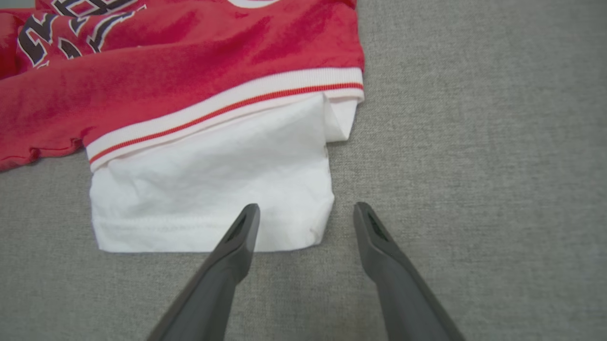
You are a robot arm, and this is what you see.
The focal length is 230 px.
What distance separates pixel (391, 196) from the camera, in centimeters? 10.2 cm
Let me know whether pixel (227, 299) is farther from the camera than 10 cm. no
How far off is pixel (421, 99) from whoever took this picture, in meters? 0.110 m
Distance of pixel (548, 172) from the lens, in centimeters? 9.0 cm
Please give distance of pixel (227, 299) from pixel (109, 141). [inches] 4.4 in
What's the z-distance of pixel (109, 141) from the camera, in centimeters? 12.4 cm
